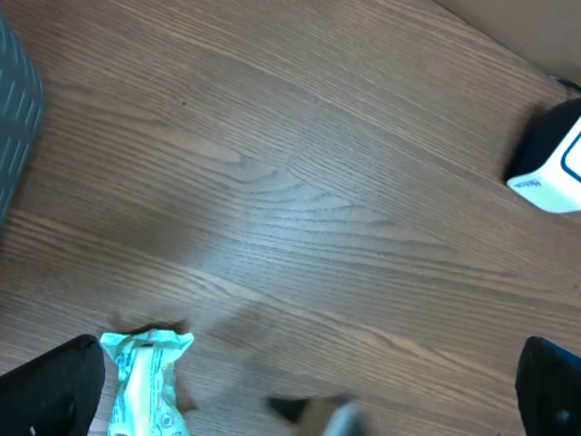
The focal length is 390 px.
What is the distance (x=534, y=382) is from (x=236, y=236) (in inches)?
13.21

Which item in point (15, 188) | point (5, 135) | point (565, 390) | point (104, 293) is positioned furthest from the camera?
point (104, 293)

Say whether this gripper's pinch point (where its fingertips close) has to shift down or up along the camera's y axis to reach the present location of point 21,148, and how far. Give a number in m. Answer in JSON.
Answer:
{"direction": "up", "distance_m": 0.090}

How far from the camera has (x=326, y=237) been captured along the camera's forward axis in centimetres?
42.5

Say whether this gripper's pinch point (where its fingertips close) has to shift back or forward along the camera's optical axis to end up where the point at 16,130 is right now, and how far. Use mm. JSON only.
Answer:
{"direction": "forward", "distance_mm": 202}

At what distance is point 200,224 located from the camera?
39.2 cm

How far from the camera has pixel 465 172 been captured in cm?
46.8

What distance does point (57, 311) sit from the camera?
362 millimetres

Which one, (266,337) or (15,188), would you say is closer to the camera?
(15,188)

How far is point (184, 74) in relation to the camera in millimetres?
383

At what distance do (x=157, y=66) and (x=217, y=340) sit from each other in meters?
0.274

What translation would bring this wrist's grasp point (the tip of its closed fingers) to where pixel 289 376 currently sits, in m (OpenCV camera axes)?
(-0.003, 0.135, 0.325)

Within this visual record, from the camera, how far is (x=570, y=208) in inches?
17.89

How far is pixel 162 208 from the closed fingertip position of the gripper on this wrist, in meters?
0.316

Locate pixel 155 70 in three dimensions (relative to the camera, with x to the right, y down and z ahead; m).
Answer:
(-0.128, -0.139, 0.376)

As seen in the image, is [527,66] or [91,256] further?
[527,66]

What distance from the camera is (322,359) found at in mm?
429

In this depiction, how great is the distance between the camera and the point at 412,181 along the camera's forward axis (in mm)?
449

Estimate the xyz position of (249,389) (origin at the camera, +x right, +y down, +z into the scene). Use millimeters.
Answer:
(-42, 179, 410)

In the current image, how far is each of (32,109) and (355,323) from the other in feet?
1.200

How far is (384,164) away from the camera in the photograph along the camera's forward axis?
44.0 cm

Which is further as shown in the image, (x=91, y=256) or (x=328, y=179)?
(x=328, y=179)

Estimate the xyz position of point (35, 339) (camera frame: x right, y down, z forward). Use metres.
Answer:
(-0.229, 0.109, 0.359)

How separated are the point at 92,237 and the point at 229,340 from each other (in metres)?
0.165

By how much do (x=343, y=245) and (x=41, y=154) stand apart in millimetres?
301

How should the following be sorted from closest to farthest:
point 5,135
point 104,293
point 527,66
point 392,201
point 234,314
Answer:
1. point 5,135
2. point 104,293
3. point 234,314
4. point 392,201
5. point 527,66

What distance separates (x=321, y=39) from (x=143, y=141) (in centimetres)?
21.2
